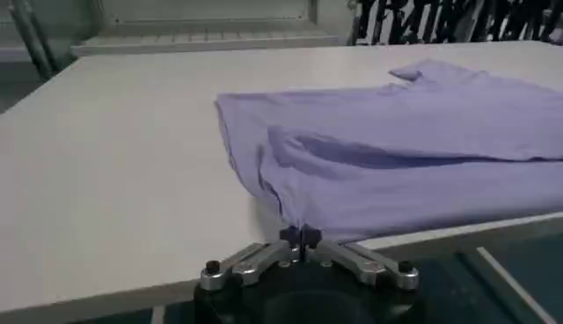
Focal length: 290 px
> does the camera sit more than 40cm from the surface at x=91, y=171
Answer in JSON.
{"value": false}
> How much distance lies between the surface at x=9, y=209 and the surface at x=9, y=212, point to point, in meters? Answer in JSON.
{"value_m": 0.004}
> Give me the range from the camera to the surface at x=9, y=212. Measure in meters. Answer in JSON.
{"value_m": 0.245}
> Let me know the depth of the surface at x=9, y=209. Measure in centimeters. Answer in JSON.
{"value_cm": 24.8}
